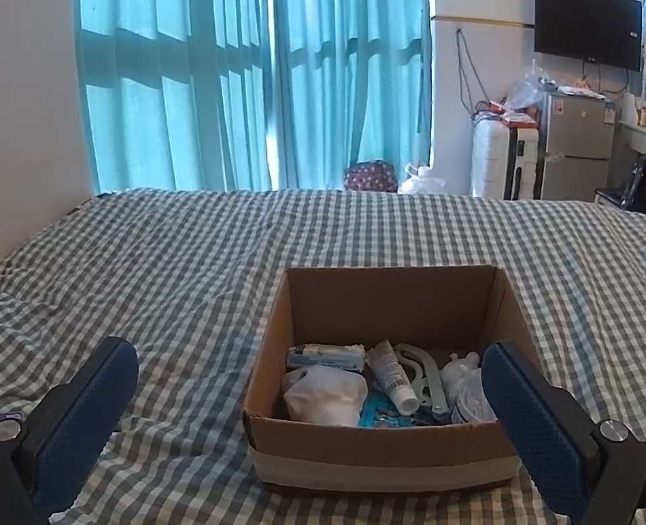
The real-world distance between the white tube located at x=394, y=376 and the green-and-white checked bed located at x=190, y=274 is approximately 33.7 cm.
A string stretched from the spot at pixel x=94, y=130 to the spot at pixel x=561, y=451 would measure 112.2 cm.
Seen from the camera, the green-and-white checked bed located at x=190, y=274 lies at a depth of 57.5 cm.
The z-distance from the camera to the white tube located at x=394, y=376 is 36.9 cm.
Judging by eye, the spot at pixel x=561, y=451 is 7.0 cm from the camera.
The camera depth at the spot at pixel x=411, y=275 is 40.3 cm.
Between the spot at pixel x=94, y=130 and the spot at pixel x=411, y=183, the one that lies farther from the camera is the spot at pixel x=411, y=183.
Subtracting the depth of the spot at pixel x=86, y=307 from that of the spot at pixel x=553, y=238 gives 8.4 cm.
